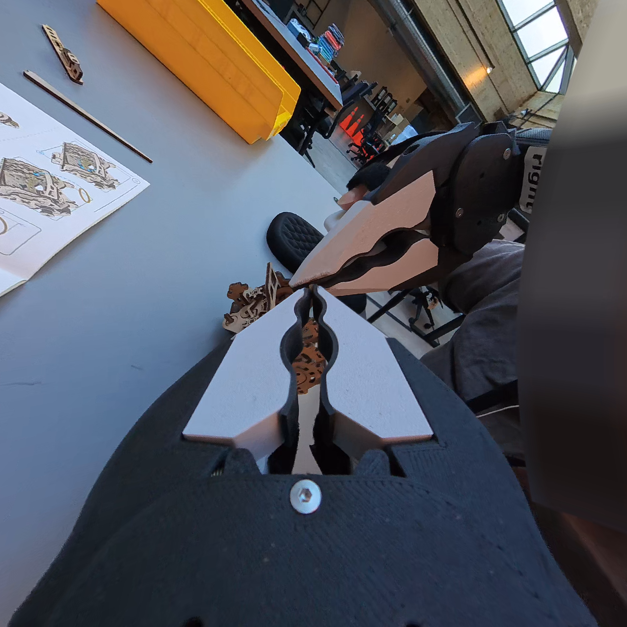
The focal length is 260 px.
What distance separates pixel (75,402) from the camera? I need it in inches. About 5.4 in
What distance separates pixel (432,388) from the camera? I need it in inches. About 3.0 in
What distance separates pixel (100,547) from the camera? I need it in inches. About 1.9 in
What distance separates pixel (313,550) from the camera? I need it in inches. About 1.7 in
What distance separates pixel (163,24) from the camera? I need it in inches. About 15.1 in
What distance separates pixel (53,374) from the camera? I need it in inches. About 5.3 in
